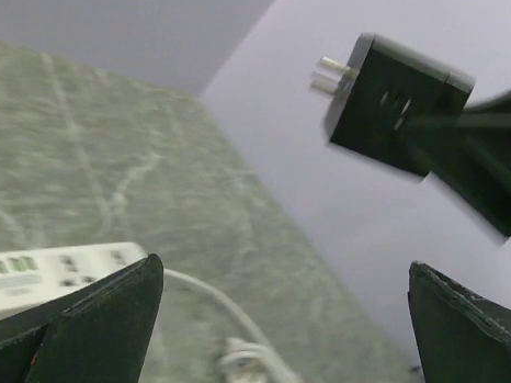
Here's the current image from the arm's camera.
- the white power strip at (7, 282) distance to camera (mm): 307
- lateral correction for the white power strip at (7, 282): left
